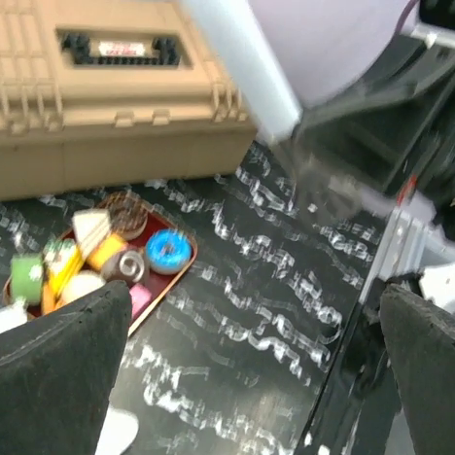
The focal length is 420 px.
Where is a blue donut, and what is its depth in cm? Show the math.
Location: (169, 245)
Endpoints: (160, 230), (176, 271)
Size in pixels = √((176 − 160)² + (271 − 230)²) = 44 px
Physical size ≈ 7.0 cm
Depth = focal length × physical size / size in pixels = 420 × 7.0 / 44 = 66.8 cm
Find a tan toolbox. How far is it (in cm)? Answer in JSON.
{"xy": [87, 96], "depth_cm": 50.7}
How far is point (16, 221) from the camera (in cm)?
61.1
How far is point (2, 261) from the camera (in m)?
0.57
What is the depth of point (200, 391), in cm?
57.3
